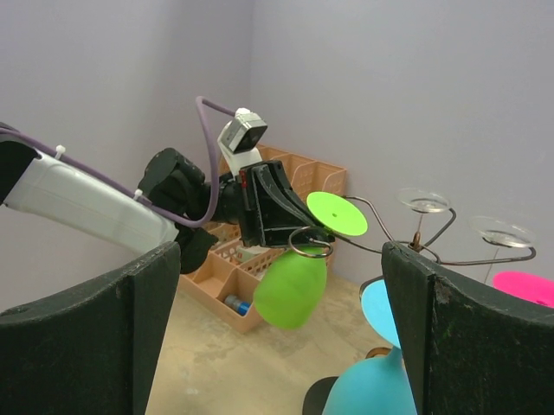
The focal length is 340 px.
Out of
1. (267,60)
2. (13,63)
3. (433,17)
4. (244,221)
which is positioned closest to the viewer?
(244,221)

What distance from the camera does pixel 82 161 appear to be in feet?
2.145

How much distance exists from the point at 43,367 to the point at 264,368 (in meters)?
0.580

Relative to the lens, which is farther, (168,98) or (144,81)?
(168,98)

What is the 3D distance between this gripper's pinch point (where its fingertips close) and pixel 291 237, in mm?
253

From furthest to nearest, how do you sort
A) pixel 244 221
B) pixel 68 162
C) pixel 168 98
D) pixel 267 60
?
pixel 267 60 → pixel 168 98 → pixel 244 221 → pixel 68 162

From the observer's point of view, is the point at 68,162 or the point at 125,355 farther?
the point at 68,162

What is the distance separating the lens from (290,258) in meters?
0.418

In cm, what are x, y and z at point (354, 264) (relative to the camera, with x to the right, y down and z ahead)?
(17.6, 13.0, 83.7)

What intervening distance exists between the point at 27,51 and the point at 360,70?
59.5cm

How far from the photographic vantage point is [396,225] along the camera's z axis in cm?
74.5

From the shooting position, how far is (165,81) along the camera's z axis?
0.725 metres

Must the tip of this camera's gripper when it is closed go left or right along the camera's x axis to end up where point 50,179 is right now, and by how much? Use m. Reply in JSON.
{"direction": "left", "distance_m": 0.211}

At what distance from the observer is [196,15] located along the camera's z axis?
2.384ft

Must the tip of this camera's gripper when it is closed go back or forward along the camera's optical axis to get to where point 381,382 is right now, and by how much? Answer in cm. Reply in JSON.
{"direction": "forward", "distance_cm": 11.5}

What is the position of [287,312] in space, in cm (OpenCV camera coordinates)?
(0.6, 12.5, 42.4)

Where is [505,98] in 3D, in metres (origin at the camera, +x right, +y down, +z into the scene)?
(0.374, -0.191, 0.563)

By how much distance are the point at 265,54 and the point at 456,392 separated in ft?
2.895

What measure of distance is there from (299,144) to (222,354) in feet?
1.692

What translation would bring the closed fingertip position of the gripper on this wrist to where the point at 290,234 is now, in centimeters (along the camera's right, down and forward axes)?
(1.0, 1.1, 25.2)

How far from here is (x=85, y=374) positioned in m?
0.079

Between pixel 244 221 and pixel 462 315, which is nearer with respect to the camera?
pixel 462 315

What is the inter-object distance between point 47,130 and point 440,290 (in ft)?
2.285

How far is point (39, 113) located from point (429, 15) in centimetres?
70.5

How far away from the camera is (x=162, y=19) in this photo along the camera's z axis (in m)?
0.674

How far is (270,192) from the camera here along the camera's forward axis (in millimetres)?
394

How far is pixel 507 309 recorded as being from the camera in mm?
74
